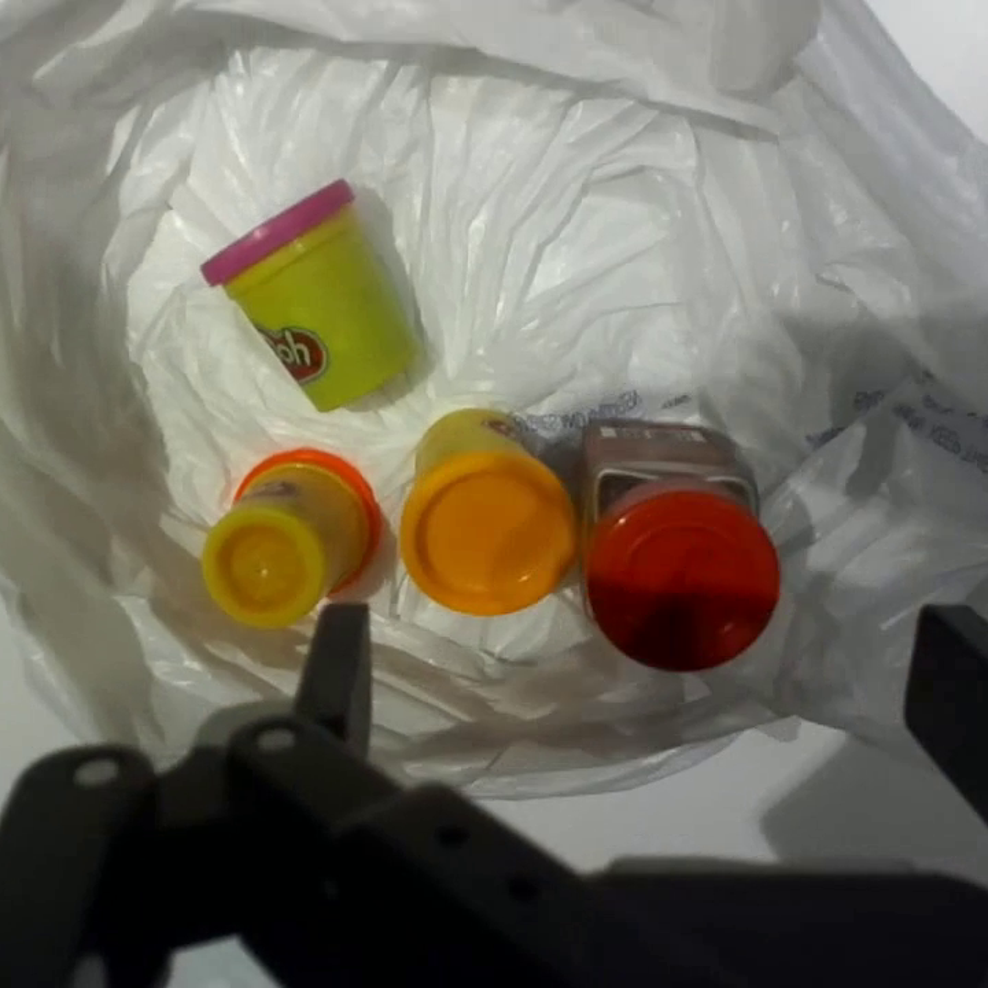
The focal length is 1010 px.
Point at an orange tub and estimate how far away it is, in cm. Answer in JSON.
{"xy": [490, 527], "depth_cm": 27.7}
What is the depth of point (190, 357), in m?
0.332
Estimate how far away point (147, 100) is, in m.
0.307
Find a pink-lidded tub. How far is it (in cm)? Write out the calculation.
Pixel: (327, 302)
Endpoints: (270, 220), (373, 397)
Span in the image = sqrt((373 - 270)**2 + (397 - 220)**2) = 205 px
True span ~ 5.7 cm
Distance = focal length * true span / span in the image = 1010 * 5.7 / 205 = 28.1 cm
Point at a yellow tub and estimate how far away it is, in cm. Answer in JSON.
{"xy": [272, 549], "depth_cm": 29.2}
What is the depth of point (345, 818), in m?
0.095
